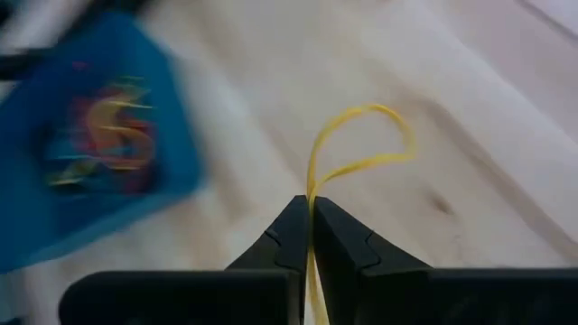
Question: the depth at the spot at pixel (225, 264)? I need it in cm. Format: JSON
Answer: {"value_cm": 25.9}

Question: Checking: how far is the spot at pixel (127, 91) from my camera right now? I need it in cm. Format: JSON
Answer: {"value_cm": 31.5}

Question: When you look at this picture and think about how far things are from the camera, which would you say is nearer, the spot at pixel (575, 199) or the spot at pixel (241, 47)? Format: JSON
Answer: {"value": "spot at pixel (575, 199)"}

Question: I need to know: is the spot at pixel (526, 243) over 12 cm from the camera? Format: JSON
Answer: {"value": true}

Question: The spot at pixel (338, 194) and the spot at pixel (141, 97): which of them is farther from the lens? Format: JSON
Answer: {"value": "spot at pixel (141, 97)"}

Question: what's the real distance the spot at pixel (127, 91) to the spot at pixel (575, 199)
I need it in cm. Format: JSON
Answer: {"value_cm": 39.1}

